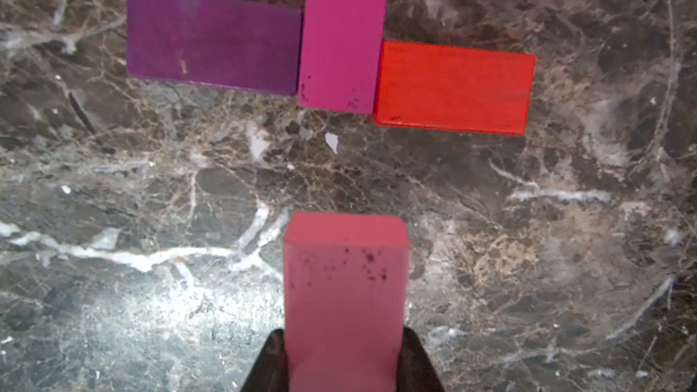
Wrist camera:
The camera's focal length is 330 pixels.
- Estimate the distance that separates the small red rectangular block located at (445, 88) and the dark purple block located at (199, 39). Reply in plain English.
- approx 9.1 cm
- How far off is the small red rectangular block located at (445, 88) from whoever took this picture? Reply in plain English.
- 12.5 cm, roughly.
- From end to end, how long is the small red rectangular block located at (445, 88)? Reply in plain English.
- I'd say 5.9 cm.
